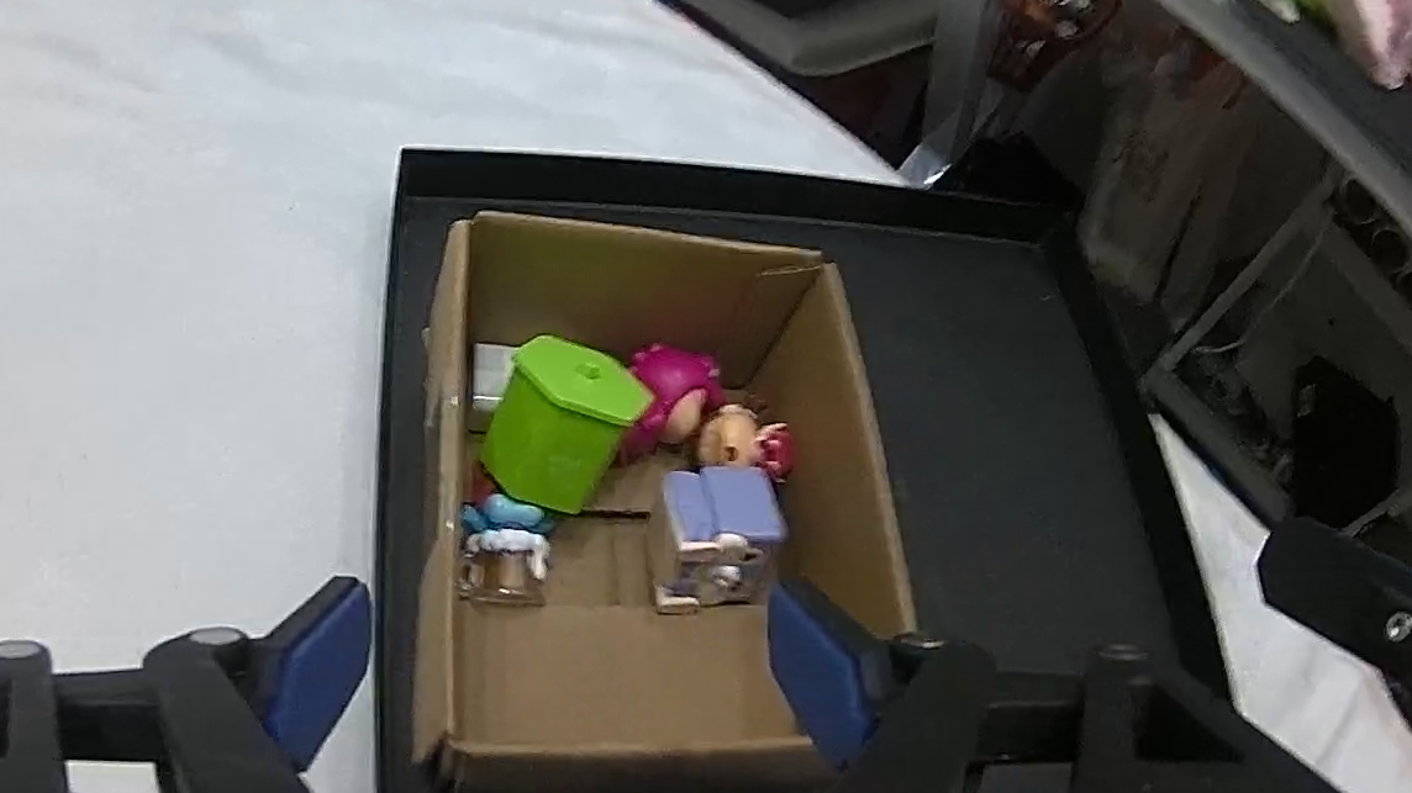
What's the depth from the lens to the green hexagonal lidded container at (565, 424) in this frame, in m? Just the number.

0.336

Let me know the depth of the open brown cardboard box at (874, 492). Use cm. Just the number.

31.6

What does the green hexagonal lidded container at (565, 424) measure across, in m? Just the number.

0.050

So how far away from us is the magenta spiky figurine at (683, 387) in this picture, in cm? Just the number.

39.0

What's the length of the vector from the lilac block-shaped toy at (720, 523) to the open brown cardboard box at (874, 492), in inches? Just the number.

2.4

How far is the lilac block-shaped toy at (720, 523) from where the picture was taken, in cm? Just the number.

34.2

